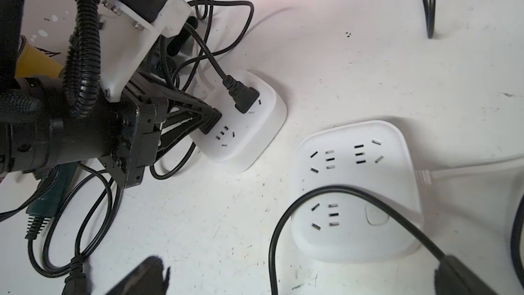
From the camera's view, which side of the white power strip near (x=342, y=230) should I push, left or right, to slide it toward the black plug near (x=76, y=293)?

Right.

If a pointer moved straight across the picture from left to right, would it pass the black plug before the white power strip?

Yes.

